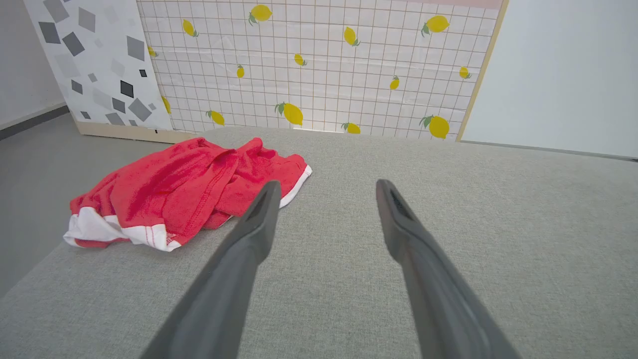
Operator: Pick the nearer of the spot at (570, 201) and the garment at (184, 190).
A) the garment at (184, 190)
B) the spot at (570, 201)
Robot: A
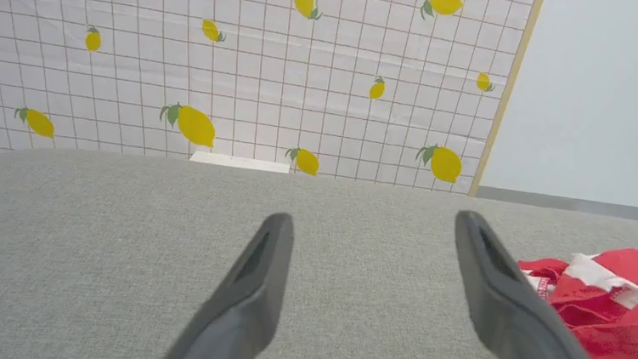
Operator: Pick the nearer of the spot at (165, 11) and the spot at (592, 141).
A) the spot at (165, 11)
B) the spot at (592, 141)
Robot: A
